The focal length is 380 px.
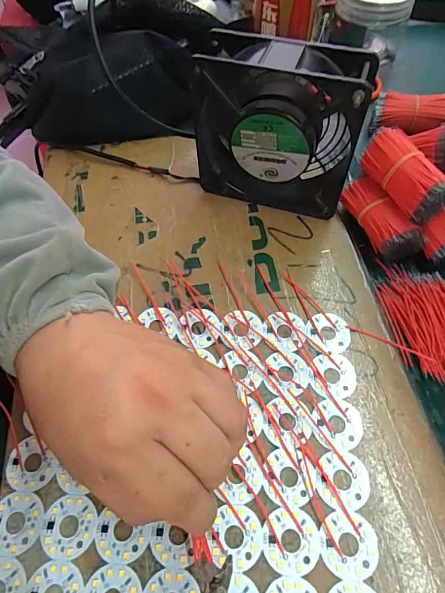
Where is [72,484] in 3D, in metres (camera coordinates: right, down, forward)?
(-0.088, 0.110, 0.229)

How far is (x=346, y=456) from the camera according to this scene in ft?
0.760

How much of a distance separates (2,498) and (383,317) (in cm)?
27.0

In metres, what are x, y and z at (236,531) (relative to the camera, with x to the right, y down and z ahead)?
(0.008, 0.129, 0.216)

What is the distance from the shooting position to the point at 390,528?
0.702 ft

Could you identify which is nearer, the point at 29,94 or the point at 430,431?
the point at 430,431

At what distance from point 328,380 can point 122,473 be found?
0.480 ft

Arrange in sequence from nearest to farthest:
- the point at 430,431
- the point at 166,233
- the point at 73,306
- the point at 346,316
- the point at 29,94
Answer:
the point at 73,306
the point at 430,431
the point at 346,316
the point at 166,233
the point at 29,94

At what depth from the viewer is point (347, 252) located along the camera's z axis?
30.4cm

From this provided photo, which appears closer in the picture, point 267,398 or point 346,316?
point 267,398

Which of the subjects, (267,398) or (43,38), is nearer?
(267,398)

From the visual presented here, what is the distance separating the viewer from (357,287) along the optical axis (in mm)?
290

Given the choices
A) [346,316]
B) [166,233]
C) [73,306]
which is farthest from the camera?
[166,233]

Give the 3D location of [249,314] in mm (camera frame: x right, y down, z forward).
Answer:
(20, 13, 279)

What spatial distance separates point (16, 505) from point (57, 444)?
86 mm

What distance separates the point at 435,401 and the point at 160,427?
0.606 feet

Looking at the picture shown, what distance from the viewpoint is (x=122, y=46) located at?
350mm

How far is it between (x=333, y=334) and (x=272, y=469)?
9.8 cm

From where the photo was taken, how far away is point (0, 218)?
9.16 inches

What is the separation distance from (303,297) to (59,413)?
183mm

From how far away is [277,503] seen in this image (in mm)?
221

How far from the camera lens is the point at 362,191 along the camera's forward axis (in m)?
0.302

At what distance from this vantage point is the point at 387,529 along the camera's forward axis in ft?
0.701
